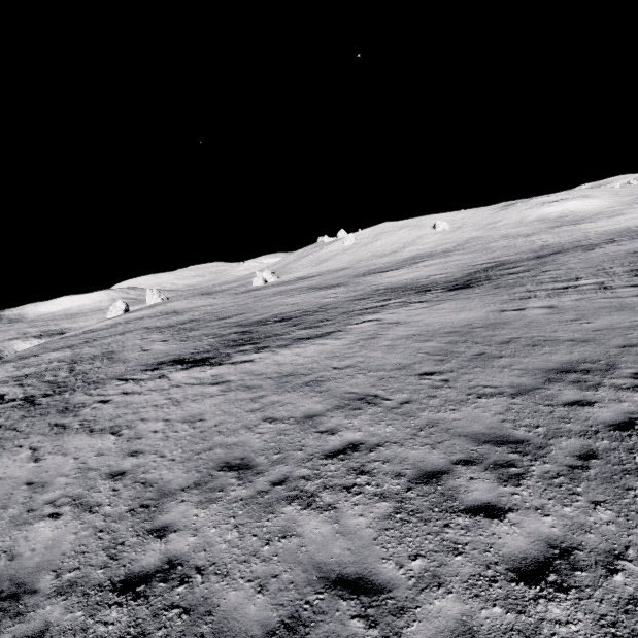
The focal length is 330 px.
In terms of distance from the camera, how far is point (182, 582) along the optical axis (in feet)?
16.6

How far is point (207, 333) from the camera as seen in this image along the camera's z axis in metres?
29.1

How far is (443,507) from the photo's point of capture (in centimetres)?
543

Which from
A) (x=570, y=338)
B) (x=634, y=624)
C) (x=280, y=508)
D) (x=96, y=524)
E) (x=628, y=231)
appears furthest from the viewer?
(x=628, y=231)

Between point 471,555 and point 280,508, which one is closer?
point 471,555

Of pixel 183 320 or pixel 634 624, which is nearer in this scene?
pixel 634 624

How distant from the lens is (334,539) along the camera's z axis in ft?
17.3

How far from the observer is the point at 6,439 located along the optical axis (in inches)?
508

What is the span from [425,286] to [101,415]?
25.6 m

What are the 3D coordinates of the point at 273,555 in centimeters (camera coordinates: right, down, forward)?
(-71, 374, 523)

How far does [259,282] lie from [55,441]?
63293mm

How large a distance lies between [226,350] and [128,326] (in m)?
35.9

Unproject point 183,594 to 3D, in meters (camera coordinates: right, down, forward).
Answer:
(-1.99, 4.07, 4.88)

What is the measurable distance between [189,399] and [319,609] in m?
10.4

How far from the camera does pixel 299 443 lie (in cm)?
828

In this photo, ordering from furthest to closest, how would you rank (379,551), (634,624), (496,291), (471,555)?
(496,291), (379,551), (471,555), (634,624)

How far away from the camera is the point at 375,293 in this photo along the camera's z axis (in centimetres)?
3183

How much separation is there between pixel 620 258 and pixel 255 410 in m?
27.7

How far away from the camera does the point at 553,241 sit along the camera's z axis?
138 feet

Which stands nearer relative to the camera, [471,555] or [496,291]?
[471,555]

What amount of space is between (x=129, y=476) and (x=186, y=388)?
6.52m

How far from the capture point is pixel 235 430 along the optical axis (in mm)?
9726

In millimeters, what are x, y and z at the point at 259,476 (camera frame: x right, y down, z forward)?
(-1316, 3489, 7295)
